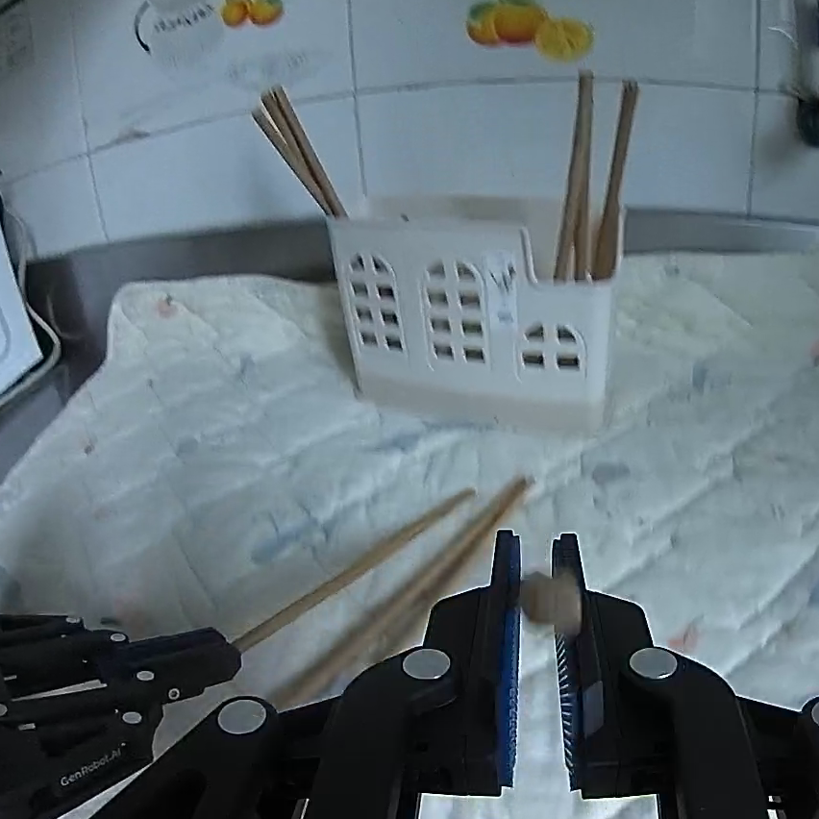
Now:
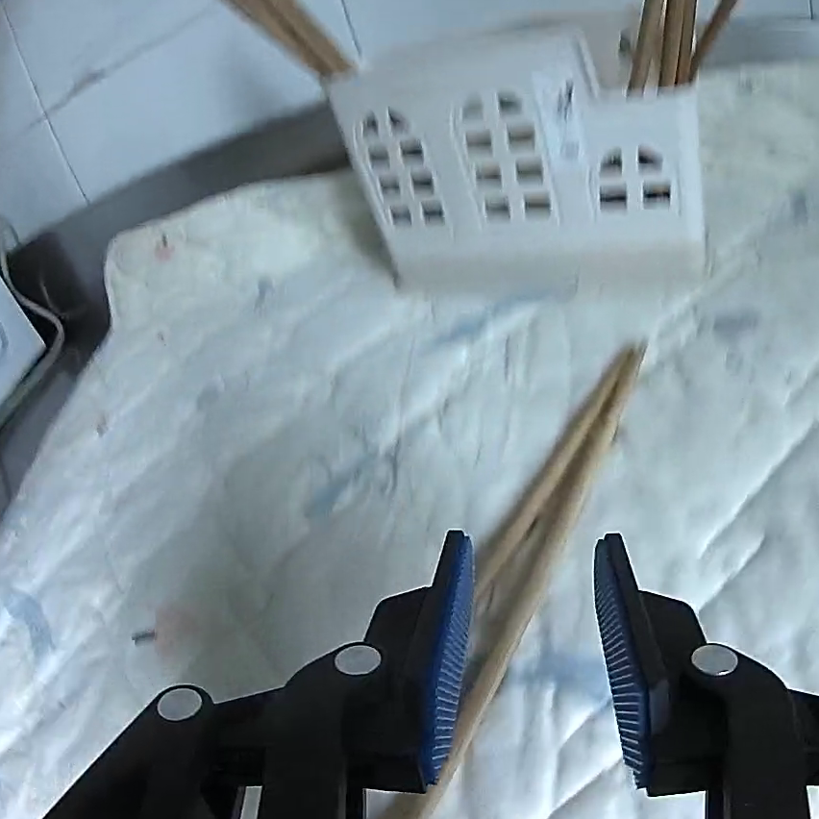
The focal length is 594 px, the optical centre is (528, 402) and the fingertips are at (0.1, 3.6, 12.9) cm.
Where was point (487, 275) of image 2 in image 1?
[427, 401]
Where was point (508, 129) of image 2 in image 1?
[460, 291]
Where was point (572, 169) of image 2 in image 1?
[505, 332]
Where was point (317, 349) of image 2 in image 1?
[283, 429]
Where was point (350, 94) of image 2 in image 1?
[344, 231]
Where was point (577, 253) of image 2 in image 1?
[499, 397]
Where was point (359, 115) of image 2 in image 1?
[349, 251]
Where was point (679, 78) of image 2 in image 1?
[596, 275]
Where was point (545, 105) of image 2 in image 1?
[491, 279]
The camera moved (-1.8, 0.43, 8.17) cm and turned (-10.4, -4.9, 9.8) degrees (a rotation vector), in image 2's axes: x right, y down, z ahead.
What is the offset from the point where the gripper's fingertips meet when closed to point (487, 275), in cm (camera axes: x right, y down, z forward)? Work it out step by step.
In image 1: (427, 401)
Lens distortion: small
With the camera's turn undone = (427, 401) rotated by (10.4, 4.9, -9.8) degrees = (470, 306)
Parallax in y = 306 − 275 = 31 px
Pixels from centre = 306 − 402 = -96 px
Depth = (focal length × move down − pixels from centre × move ahead) / parallax = (594 × 0.43 − (-96) × 8.17) / 31 = (255.42 − (-784.32)) / 31 = 1039.74 / 31 = 33.5 cm
Right of the camera = (x − centre x) × depth / focal length = (487 − 528) × 33.5 / 594 = -2.3 cm
Down from the camera = (y − centre y) × depth / focal length = (275 − 402) × 33.5 / 594 = -7.2 cm
From the fingertips = (right, down, depth) − fingertips = (-2.3, -7.2, 33.5) − (0.1, 3.6, 12.9) = (-2.4, -10.8, 20.6) cm
Between the fingers? no
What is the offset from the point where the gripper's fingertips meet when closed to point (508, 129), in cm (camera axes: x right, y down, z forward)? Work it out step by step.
In image 1: (460, 291)
Lens distortion: too large to triangulate
Estimated depth ≈ 26.5 cm
Right of the camera ≈ -1.0 cm
Down from the camera ≈ -13.2 cm
From the fingertips = (right, down, depth) − fingertips = (-1.0, -13.2, 26.5) − (0.1, 3.6, 12.9) = (-1.1, -16.8, 13.6) cm
Between the fingers? no
